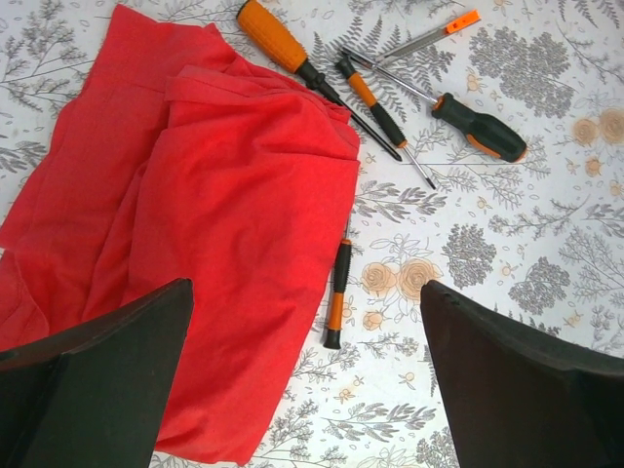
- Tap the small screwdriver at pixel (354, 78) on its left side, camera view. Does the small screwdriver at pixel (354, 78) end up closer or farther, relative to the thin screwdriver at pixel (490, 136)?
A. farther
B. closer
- B
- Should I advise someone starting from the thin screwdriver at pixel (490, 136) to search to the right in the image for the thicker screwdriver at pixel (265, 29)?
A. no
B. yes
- A
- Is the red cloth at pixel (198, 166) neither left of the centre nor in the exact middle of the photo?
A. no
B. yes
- A
